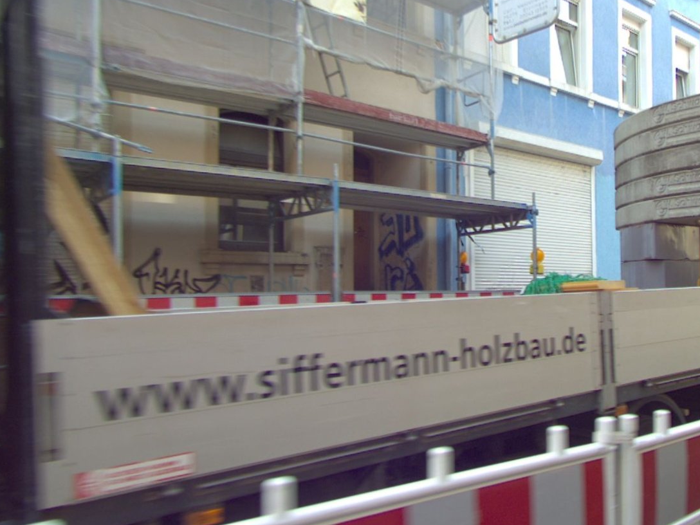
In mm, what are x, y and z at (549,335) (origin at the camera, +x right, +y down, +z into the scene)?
(1012, 355, 3105)

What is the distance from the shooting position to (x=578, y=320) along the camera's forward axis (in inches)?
127

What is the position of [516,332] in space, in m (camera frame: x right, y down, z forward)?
(0.81, 0.33, 3.02)

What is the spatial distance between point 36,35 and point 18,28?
0.28 m

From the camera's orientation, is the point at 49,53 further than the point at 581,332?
No

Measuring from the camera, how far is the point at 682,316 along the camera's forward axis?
12.4ft

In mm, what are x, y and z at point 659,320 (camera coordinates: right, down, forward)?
(1868, 339, 3634)

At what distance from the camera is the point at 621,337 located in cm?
346

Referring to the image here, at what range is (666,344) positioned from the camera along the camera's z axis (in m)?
3.63

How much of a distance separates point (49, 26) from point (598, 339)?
109 inches

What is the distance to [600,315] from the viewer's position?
10.9ft

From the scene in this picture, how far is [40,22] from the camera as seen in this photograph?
1975 millimetres

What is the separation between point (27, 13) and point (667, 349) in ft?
11.6

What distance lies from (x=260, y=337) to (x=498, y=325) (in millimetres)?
2489

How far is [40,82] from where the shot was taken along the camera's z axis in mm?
2221

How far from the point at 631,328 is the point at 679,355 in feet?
1.92

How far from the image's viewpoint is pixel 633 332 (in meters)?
3.50

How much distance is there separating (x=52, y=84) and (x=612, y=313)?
2.79 metres

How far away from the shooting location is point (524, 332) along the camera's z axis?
9.83 ft
